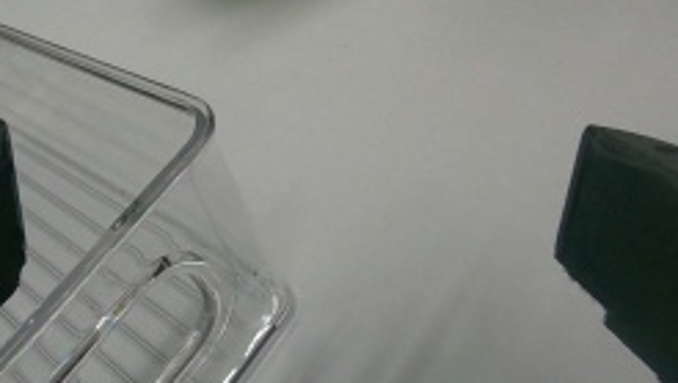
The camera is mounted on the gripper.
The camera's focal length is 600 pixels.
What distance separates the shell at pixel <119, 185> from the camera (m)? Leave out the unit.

0.208

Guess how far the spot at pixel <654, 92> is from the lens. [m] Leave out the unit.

0.186

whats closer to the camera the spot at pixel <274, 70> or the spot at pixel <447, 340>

spot at pixel <447, 340>

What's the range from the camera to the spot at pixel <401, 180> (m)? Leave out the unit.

0.185

